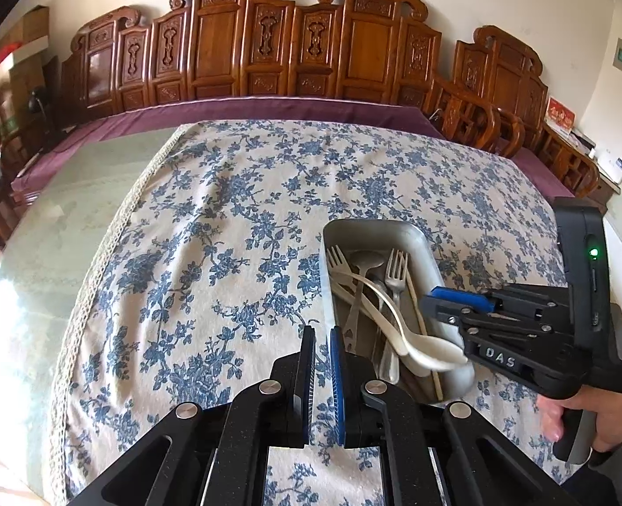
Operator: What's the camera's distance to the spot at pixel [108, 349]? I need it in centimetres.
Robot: Estimated at 22.6cm.
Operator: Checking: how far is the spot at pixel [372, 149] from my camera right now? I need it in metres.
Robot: 0.540m from the camera.
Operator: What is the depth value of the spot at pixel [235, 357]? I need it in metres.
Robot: Looks like 0.246m.
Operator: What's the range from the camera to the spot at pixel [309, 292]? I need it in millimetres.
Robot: Somewhere near 302mm.
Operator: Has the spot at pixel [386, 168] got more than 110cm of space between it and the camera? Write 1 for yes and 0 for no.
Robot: 0
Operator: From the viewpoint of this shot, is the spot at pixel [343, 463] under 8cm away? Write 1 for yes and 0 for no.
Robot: 0
